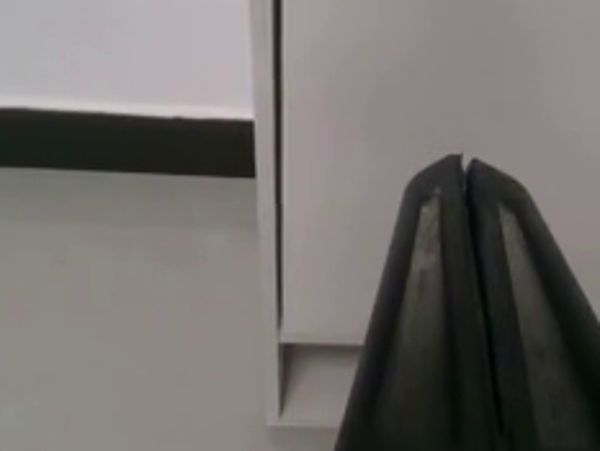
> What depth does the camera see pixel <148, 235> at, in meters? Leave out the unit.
0.789
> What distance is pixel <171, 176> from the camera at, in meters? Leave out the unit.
0.821
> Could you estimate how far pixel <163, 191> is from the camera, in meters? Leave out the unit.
0.815
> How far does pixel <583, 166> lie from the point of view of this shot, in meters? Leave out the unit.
0.441
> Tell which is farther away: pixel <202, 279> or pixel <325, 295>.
pixel <202, 279>
